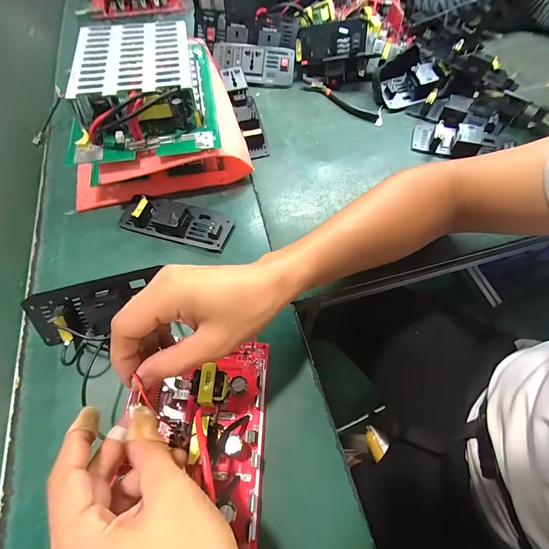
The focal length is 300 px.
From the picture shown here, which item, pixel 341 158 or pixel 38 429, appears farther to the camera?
pixel 341 158

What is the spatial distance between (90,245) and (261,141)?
0.273 metres

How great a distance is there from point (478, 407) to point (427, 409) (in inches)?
2.54

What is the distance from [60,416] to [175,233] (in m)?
0.218

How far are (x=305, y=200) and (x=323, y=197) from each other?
2.5 cm

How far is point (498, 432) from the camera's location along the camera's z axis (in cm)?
33.1

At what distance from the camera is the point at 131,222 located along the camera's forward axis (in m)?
0.383

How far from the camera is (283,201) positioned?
40.7 cm

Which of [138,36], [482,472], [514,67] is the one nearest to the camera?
[482,472]

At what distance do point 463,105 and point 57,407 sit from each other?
644 millimetres

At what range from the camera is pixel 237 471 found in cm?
25.8

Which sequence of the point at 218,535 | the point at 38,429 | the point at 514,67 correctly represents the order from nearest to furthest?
the point at 218,535 < the point at 38,429 < the point at 514,67

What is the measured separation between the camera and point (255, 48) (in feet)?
1.683

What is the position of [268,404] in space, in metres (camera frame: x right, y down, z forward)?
(-0.005, 0.124, 0.289)

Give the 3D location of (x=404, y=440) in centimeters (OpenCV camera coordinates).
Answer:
(18.3, 23.4, 42.9)

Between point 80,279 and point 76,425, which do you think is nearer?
point 76,425

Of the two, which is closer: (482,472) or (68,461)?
(68,461)

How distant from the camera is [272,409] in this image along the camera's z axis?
28.8 cm

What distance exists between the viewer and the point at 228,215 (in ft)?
1.299

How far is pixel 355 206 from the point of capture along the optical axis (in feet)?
0.982

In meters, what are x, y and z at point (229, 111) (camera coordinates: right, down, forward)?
(-0.066, -0.237, 0.442)

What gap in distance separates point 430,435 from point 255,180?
418mm

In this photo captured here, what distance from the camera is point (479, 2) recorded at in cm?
53.0
